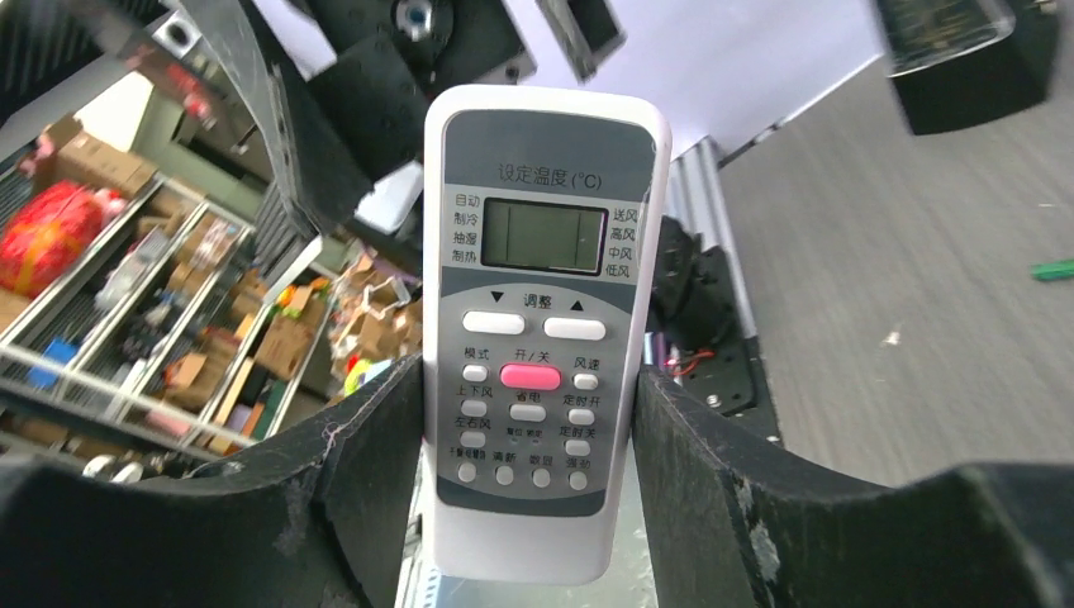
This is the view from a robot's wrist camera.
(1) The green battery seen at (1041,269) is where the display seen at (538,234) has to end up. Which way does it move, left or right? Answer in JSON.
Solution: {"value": "right"}
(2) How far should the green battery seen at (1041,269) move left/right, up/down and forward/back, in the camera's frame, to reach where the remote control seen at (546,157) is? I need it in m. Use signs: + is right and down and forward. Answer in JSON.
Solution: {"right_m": -0.32, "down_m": -0.01, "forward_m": -0.23}
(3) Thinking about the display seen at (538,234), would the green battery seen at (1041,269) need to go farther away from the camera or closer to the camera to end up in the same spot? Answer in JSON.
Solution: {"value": "closer"}
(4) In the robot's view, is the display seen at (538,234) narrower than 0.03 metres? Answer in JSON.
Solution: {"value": true}
